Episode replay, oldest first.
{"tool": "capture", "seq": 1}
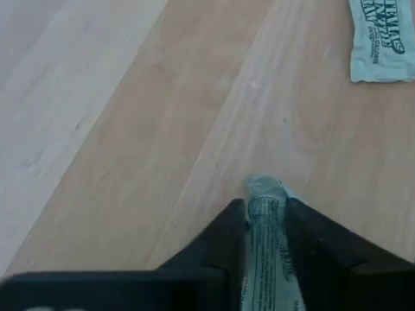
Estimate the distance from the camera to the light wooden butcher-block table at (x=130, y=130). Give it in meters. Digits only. 0.115
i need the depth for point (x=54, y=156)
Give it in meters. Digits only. 0.115
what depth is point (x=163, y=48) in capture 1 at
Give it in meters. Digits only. 0.124
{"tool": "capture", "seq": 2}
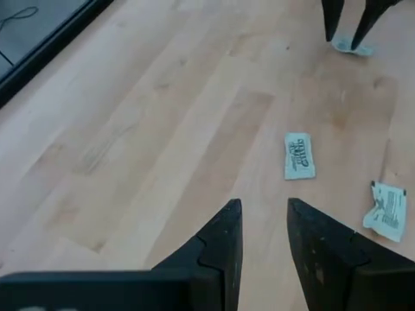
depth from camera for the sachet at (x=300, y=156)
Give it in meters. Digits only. 0.297
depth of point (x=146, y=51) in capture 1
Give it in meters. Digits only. 0.124
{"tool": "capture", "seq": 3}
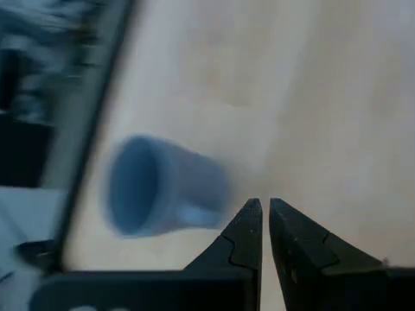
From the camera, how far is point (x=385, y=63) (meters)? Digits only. 0.212
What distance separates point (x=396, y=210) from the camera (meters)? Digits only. 0.192
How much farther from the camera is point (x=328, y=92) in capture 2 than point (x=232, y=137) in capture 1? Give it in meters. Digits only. 0.231
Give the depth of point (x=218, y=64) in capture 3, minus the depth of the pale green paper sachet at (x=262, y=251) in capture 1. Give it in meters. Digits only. 0.233
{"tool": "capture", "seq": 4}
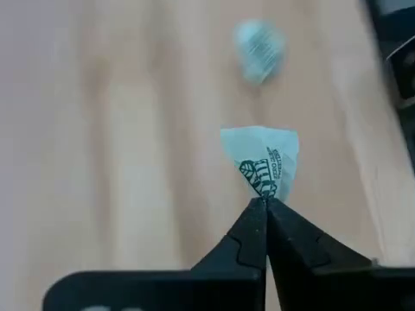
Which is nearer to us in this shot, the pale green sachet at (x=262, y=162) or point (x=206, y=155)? pale green sachet at (x=262, y=162)
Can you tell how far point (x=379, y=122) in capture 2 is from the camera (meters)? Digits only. 0.307
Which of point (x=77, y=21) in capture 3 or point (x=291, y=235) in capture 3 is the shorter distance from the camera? point (x=291, y=235) in capture 3
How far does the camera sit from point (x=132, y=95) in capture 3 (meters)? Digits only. 0.420
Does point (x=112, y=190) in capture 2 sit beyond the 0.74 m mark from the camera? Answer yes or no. No
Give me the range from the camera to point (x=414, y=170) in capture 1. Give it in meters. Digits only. 0.101
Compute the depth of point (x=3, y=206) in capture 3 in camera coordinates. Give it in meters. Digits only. 2.917
